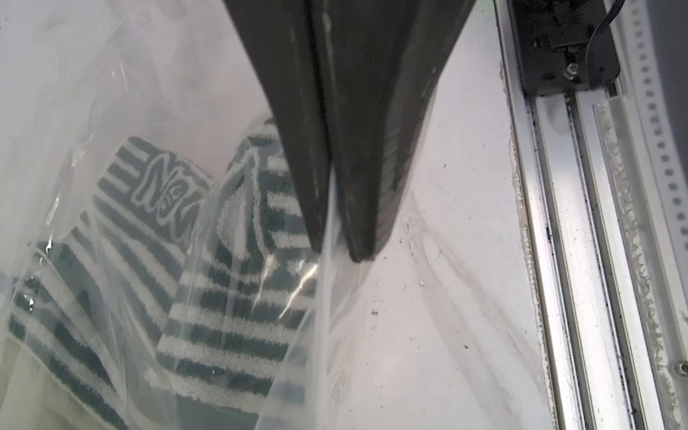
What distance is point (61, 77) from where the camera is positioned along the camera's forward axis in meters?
0.452

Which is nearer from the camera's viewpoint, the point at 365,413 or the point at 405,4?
the point at 405,4

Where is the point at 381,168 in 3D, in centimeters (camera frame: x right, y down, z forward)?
(0.6, -0.8, 8.5)

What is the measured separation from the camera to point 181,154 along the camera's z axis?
15.92 inches

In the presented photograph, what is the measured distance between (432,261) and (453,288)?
0.024 metres

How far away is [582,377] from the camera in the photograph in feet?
1.060

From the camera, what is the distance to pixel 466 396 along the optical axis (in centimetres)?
32.4

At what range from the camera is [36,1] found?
0.494 meters

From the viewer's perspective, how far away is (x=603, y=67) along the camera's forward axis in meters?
0.387

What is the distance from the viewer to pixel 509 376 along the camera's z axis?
32.7 cm

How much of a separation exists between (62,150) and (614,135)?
49.1 cm

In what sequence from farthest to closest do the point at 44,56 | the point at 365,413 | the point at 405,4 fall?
the point at 44,56 → the point at 365,413 → the point at 405,4

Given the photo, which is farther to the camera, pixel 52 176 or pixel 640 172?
pixel 52 176

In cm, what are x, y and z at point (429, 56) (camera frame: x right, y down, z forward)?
(1.3, -2.4, 7.7)

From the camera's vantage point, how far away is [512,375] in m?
0.326

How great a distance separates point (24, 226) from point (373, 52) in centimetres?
45.3

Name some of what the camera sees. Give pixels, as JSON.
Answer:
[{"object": "striped towel", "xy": [228, 328]}, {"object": "bag", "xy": [127, 363]}]
